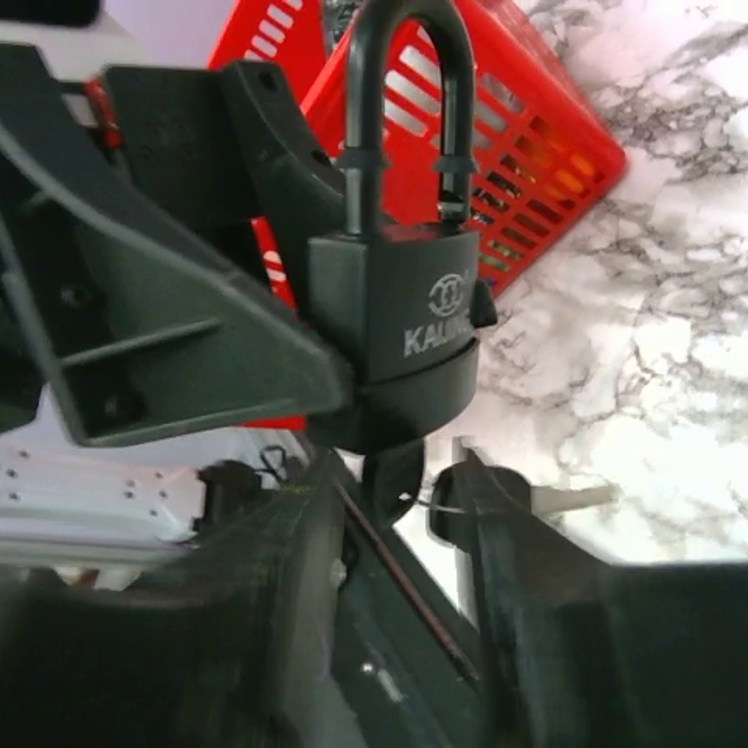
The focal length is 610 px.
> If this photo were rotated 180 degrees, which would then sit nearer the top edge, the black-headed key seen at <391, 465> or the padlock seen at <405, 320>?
the black-headed key
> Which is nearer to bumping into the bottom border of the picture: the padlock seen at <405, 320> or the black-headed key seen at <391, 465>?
the black-headed key
